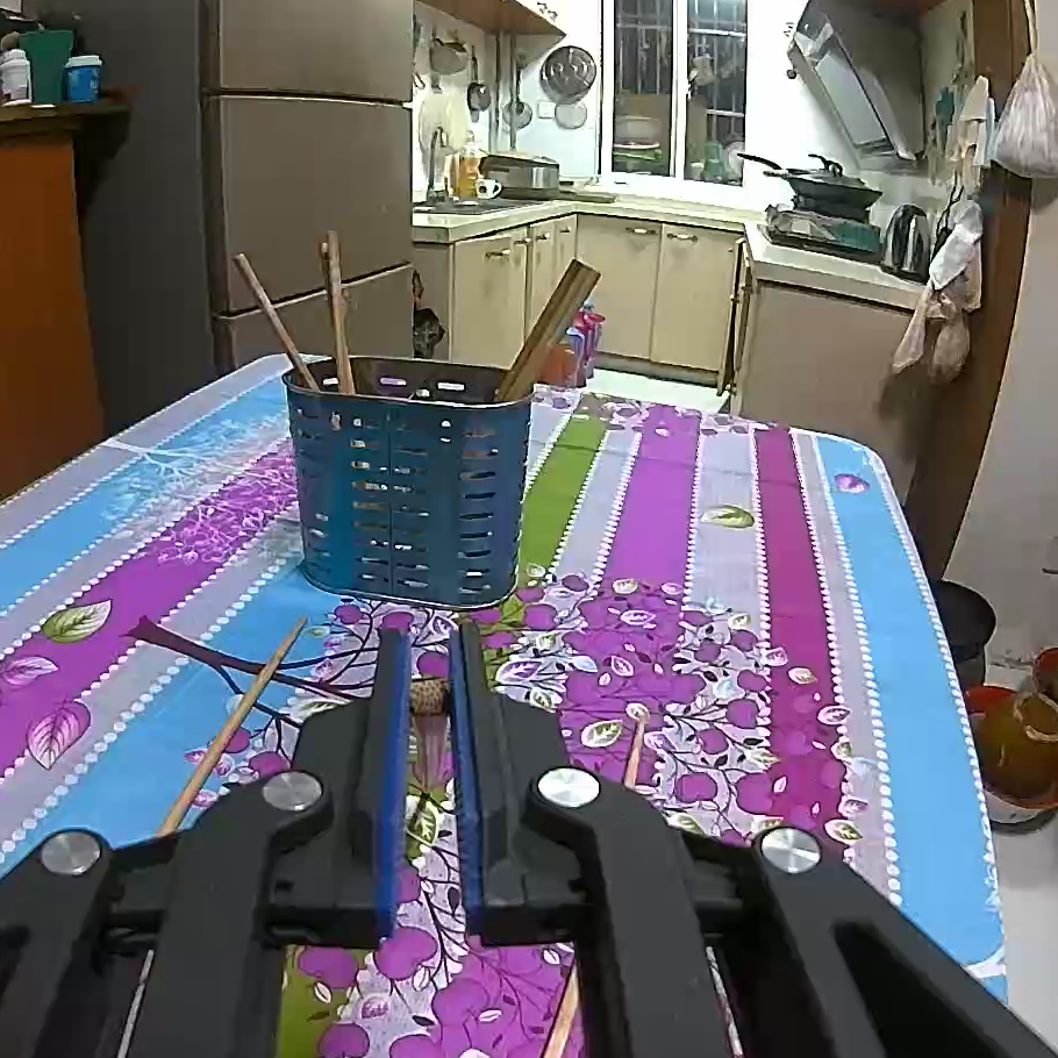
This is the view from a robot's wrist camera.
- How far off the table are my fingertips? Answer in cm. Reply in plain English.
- I'd estimate 19.5 cm.
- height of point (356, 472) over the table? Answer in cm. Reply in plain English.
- Its height is 9.1 cm.
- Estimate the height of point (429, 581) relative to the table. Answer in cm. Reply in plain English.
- It's 1.8 cm up.
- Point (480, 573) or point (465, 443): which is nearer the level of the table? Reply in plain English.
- It's point (480, 573).
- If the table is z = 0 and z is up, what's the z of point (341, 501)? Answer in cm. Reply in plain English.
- It's 6.9 cm up.
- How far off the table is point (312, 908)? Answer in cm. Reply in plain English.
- It's 21.7 cm up.
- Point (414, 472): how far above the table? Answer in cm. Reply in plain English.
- Its height is 9.6 cm.
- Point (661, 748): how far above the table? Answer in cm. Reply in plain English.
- It's 0.0 cm up.
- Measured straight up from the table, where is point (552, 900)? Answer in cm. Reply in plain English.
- Its height is 21.7 cm.
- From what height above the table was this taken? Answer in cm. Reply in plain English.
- The camera is at 28.8 cm.
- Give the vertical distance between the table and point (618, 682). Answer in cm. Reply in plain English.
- It's 0.0 cm up.
